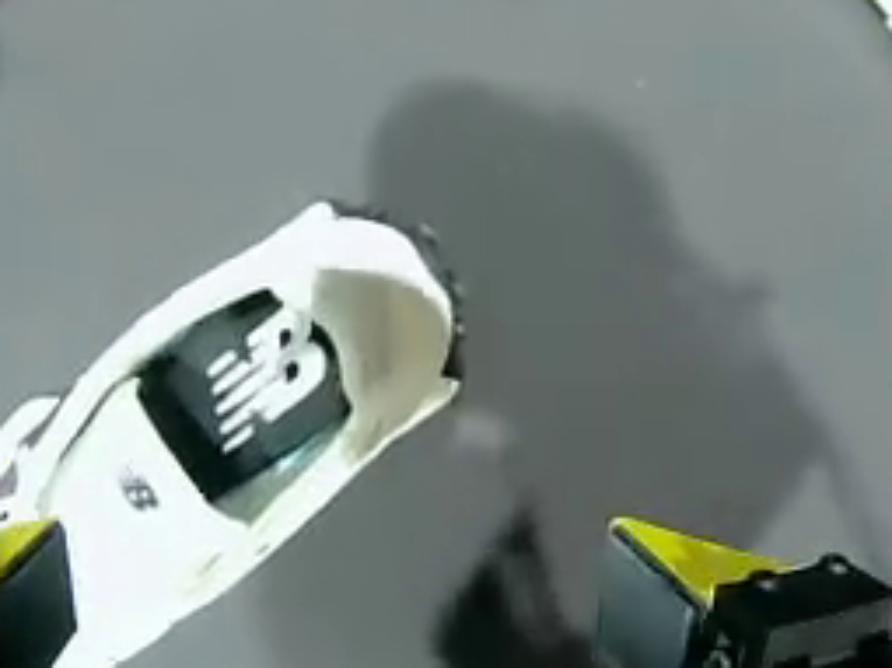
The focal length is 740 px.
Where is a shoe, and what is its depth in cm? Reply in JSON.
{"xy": [274, 375], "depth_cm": 26.0}
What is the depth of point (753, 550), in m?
0.288
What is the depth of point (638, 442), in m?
0.291
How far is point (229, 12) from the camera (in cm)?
30.0
